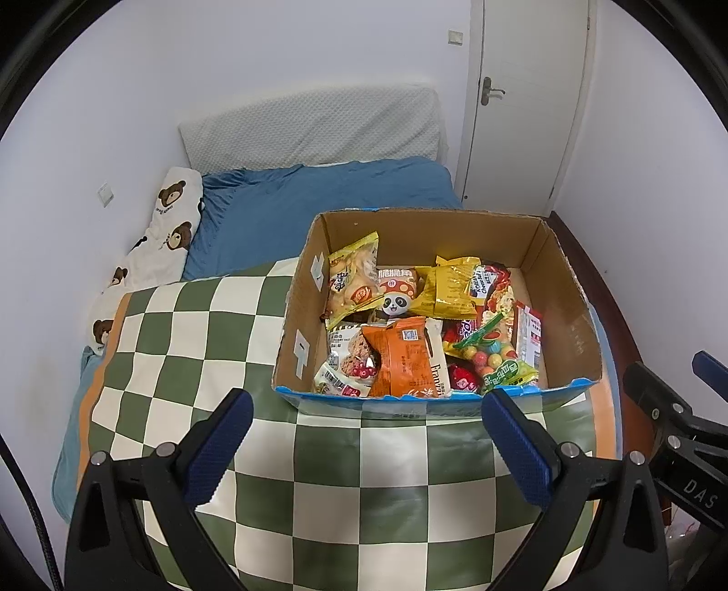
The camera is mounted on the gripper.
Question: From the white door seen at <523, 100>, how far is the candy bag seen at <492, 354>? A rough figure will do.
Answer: 164 cm

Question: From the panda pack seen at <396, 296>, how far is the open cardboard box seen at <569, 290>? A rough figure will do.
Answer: 22 cm

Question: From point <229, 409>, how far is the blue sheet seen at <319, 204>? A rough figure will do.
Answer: 116 cm

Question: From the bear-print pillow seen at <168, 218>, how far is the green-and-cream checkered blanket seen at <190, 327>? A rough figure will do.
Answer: 95 cm

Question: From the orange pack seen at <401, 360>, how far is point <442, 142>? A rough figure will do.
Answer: 151 cm

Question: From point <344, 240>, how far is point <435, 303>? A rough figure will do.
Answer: 16 cm

